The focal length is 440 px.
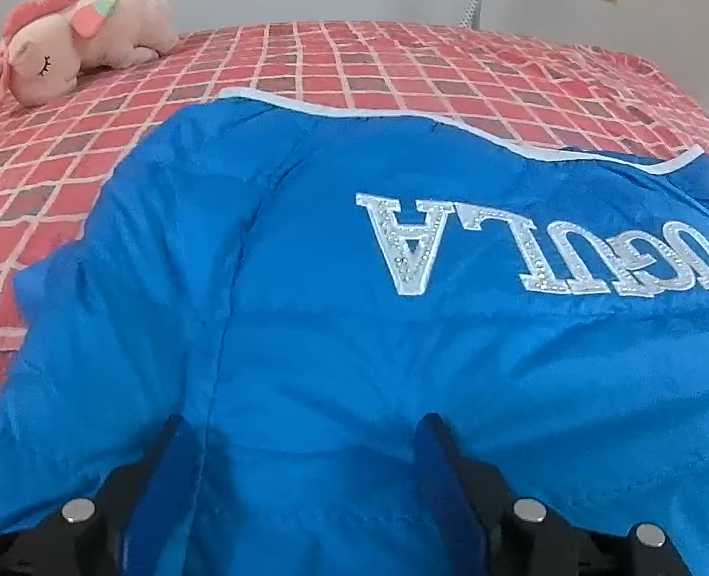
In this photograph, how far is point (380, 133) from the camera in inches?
8.09

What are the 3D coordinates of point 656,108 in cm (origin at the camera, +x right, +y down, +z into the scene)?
(46.8, -27.8, 52.0)

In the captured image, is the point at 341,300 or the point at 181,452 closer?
the point at 181,452

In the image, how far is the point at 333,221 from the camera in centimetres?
16.1

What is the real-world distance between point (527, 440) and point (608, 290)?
0.244 ft

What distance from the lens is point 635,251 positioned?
173 millimetres

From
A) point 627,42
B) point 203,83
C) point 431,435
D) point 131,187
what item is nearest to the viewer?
point 431,435

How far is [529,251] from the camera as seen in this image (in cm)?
16.1

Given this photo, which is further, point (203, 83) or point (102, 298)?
point (203, 83)

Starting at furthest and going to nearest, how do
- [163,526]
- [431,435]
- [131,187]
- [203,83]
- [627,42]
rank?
1. [627,42]
2. [203,83]
3. [131,187]
4. [431,435]
5. [163,526]

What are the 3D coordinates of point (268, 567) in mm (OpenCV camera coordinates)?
(-19, 66, 88)

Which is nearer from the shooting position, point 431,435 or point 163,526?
point 163,526

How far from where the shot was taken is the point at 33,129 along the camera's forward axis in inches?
14.68

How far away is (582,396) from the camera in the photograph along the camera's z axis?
0.385 ft

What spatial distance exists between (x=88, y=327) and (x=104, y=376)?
0.060ft

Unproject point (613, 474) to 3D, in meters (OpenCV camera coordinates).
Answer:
(0.075, 0.050, 0.101)

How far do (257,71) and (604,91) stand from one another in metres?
0.469

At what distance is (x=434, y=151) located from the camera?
0.205 meters

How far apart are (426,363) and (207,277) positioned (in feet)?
0.252

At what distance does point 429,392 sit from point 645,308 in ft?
0.318

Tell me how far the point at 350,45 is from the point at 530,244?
0.505 metres

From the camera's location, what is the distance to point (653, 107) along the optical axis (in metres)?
0.524

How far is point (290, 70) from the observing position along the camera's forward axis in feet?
1.519
